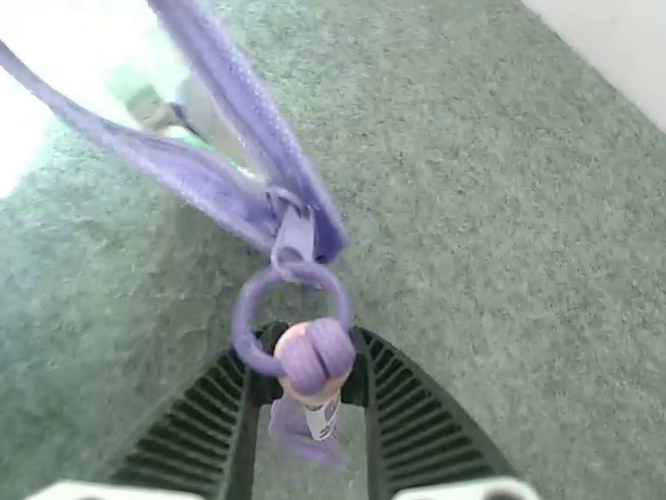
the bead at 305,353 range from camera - 110 millimetres
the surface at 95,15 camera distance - 356 millimetres
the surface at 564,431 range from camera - 307 millimetres
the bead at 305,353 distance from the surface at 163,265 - 212 millimetres
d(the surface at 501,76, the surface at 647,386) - 254 millimetres
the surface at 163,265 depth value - 300 millimetres
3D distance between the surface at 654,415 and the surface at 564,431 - 67 millimetres
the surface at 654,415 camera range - 322 millimetres
